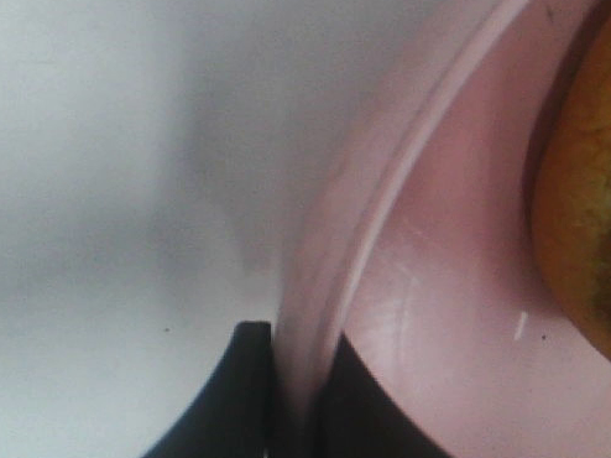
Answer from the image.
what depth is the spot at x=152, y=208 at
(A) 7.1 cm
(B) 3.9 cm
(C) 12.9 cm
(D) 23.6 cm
(C) 12.9 cm
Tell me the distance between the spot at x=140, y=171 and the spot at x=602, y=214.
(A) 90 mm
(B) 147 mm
(A) 90 mm
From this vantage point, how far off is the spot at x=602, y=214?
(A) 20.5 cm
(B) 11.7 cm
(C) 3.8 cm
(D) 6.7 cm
(B) 11.7 cm
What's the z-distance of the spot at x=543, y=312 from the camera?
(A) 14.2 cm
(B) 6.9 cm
(A) 14.2 cm
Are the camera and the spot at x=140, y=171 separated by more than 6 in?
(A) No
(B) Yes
(A) No
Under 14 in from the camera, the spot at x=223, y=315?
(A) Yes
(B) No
(A) Yes
